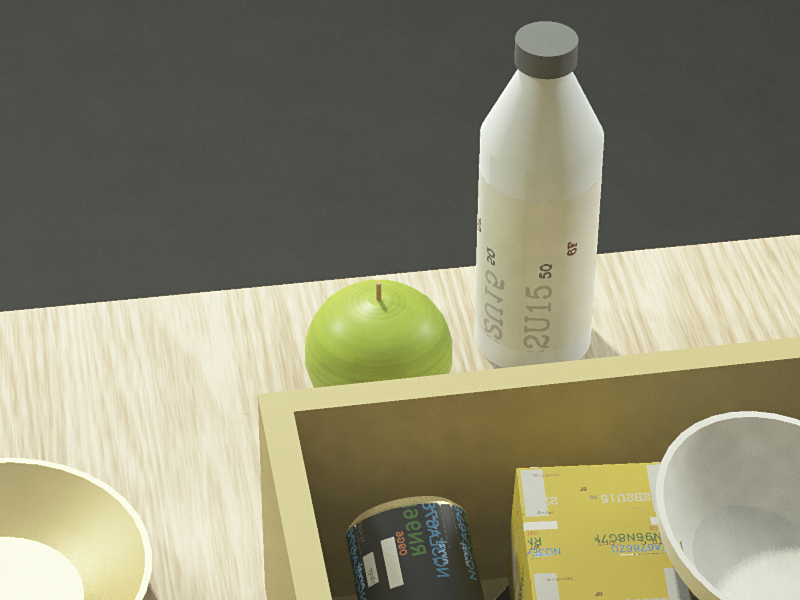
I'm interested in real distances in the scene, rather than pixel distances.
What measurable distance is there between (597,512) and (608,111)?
1514mm

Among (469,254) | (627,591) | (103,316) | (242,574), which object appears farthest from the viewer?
(469,254)

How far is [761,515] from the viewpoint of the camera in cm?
113.8

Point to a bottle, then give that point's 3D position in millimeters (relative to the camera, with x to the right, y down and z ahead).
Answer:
(538, 208), at (67, -44, 1288)

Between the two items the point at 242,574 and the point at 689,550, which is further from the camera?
the point at 242,574

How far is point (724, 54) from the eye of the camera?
2681 millimetres

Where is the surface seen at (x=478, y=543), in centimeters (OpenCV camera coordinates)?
(3.6, 11.2, 122.1)

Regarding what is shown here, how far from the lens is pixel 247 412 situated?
1.33 m

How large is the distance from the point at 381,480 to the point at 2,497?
196 mm

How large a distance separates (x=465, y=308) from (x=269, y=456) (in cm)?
28.8

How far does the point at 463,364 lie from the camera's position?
136.1 centimetres

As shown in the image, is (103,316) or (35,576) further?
(103,316)

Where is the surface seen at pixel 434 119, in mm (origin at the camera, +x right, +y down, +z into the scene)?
(34, -176, 2591)

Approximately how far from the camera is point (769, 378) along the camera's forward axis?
3.892 ft

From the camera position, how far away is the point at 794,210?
97.68 inches

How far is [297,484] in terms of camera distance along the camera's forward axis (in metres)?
1.12

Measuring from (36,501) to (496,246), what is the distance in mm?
257

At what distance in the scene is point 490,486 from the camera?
1200 mm
